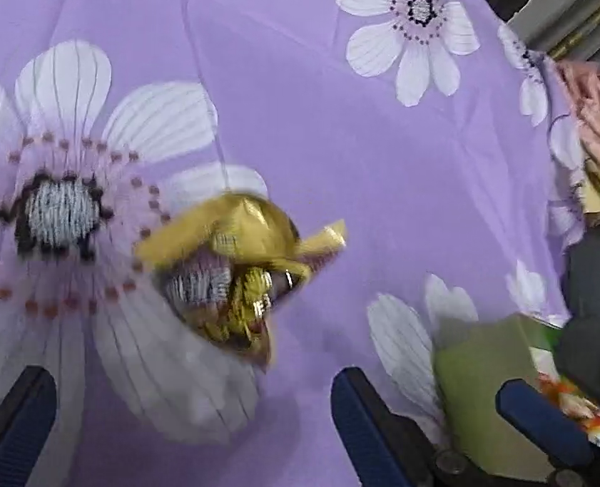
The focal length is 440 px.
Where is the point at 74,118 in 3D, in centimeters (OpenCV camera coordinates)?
(-11.3, -6.6, 19.7)

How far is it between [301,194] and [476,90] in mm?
420

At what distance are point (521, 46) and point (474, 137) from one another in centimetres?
24.3

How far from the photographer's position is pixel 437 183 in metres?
0.481

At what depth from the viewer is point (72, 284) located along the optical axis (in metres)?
0.154

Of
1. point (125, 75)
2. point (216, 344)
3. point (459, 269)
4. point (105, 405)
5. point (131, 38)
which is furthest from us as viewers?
point (459, 269)

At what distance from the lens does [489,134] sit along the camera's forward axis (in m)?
0.588

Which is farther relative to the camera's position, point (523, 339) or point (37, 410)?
point (523, 339)

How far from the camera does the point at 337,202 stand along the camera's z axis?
0.315 metres

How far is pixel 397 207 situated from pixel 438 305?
0.092m

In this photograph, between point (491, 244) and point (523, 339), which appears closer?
point (523, 339)

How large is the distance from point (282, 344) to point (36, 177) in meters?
0.141

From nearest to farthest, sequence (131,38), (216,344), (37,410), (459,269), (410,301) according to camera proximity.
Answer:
(37,410)
(216,344)
(131,38)
(410,301)
(459,269)

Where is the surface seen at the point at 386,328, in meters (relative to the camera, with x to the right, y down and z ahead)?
(0.057, 0.054, 0.277)

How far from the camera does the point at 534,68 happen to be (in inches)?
25.28

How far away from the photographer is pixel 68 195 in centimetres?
17.3

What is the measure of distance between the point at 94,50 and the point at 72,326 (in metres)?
0.182

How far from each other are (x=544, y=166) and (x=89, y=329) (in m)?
0.742

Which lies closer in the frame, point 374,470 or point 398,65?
point 374,470

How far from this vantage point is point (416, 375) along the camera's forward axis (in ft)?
0.896

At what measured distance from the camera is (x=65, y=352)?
139 millimetres

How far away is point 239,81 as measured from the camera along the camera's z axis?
0.318 metres

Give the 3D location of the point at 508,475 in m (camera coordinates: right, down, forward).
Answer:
(0.137, 0.136, 0.221)
